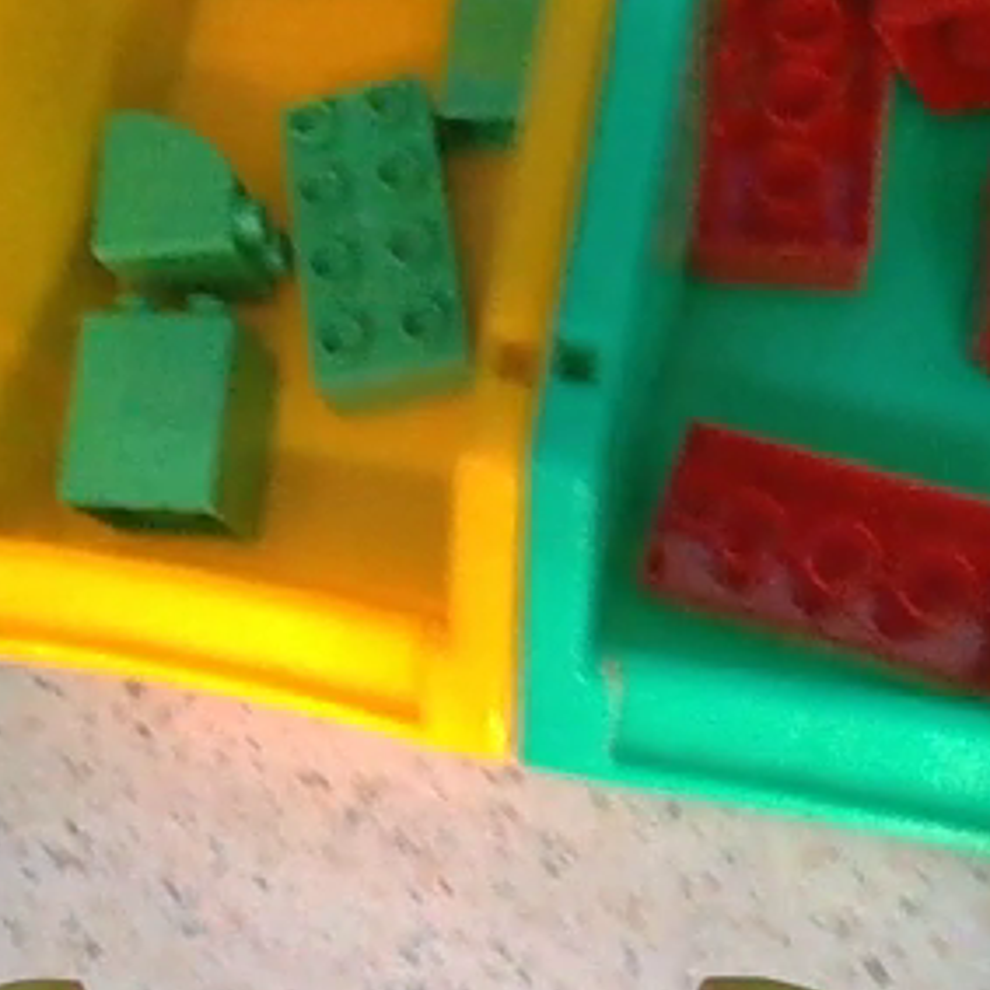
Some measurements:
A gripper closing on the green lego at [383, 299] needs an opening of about three centimetres.
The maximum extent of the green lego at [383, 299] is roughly seven centimetres.
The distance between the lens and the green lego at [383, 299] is twenty-seven centimetres.
